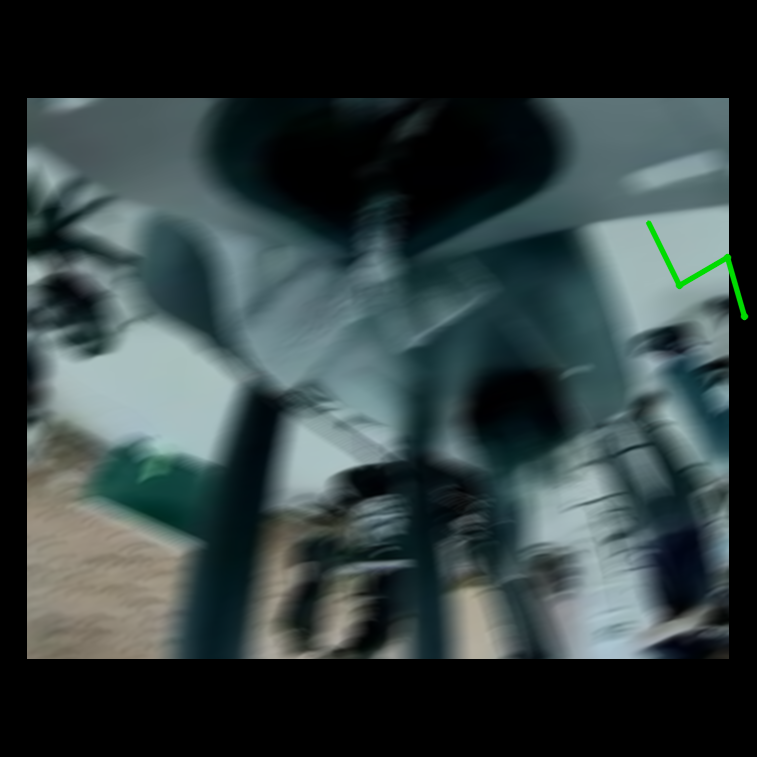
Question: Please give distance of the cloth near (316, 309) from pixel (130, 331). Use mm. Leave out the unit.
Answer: 1357

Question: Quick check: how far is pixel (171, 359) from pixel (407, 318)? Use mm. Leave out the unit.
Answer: 1365

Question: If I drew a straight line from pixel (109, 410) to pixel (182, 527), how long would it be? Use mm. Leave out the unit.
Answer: 950

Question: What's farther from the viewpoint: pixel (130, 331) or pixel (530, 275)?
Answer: pixel (130, 331)

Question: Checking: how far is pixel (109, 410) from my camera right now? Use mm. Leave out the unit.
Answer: 1416

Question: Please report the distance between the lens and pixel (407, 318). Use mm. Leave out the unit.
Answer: 111

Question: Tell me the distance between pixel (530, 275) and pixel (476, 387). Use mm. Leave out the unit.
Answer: 110

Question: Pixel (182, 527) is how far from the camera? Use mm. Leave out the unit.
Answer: 1577

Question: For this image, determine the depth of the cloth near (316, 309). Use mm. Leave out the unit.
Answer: 108

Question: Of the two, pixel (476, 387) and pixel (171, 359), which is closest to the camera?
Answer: pixel (476, 387)

